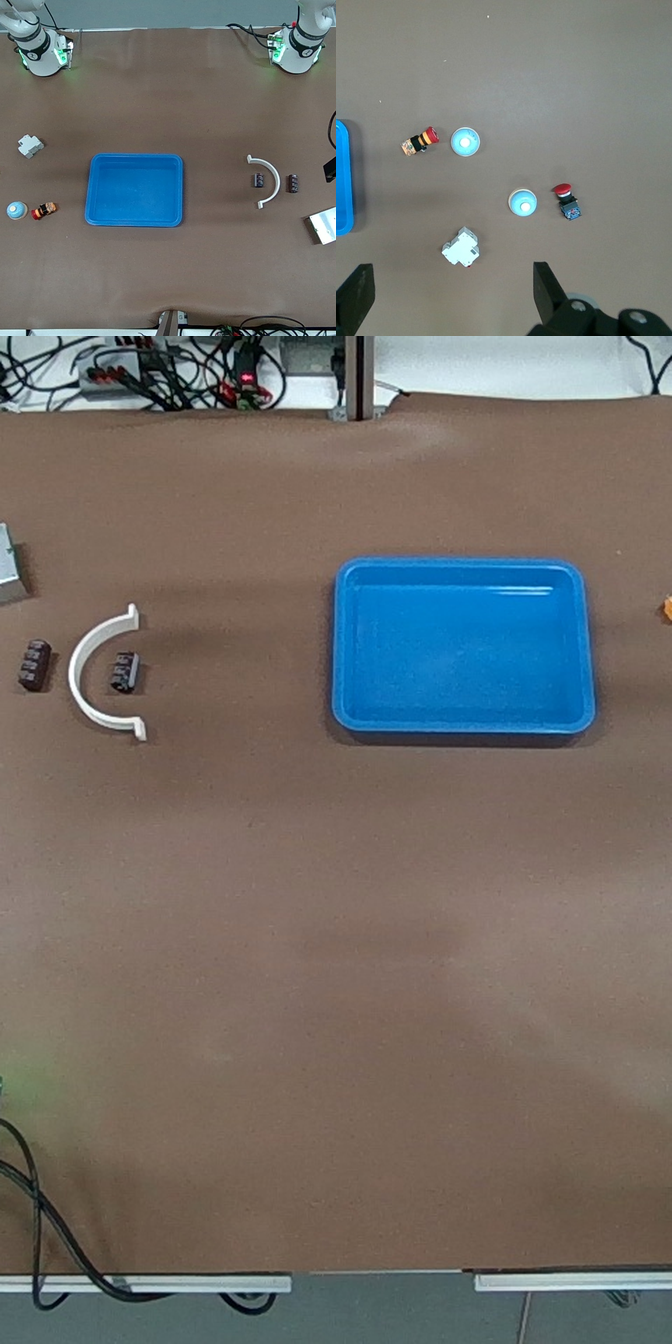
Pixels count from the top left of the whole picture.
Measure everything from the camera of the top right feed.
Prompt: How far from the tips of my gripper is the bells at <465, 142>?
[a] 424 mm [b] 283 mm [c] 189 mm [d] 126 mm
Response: a

